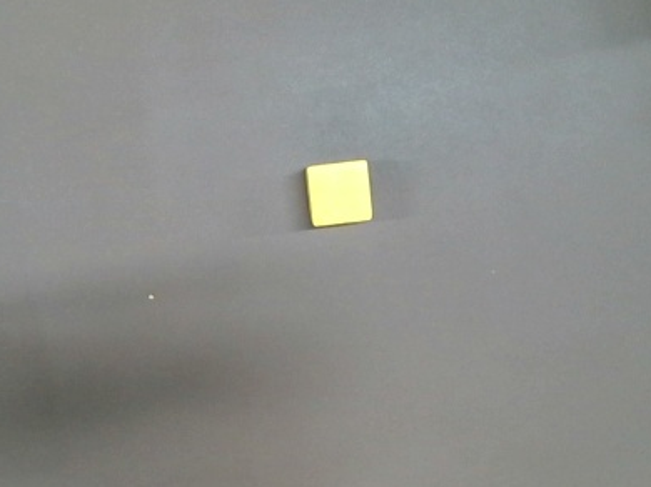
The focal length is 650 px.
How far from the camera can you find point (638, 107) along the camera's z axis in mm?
588

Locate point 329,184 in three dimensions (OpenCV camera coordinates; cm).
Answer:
(0.3, -4.8, 53.4)

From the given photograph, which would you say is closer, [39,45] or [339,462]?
[39,45]

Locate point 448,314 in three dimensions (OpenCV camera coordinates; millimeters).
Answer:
(111, 65, 600)

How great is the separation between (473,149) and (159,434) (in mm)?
391

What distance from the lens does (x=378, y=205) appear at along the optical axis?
1.925 ft

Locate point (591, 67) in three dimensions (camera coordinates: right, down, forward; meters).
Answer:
(0.225, -0.149, 0.582)

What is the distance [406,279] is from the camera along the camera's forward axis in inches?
23.43

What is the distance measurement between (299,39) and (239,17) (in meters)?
0.055

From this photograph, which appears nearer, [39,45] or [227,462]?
[39,45]

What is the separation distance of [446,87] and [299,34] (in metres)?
0.135

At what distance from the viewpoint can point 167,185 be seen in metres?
0.574

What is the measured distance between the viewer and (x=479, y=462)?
2.028 ft

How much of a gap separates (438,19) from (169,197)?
0.278 metres

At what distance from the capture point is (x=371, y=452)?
24.09 inches

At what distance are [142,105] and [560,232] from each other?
38.7 cm

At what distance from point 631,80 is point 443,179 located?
177mm

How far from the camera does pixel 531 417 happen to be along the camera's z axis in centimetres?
61.5

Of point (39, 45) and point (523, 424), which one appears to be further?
point (523, 424)

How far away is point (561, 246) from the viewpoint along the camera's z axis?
1.962 ft

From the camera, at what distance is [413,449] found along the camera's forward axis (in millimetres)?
614
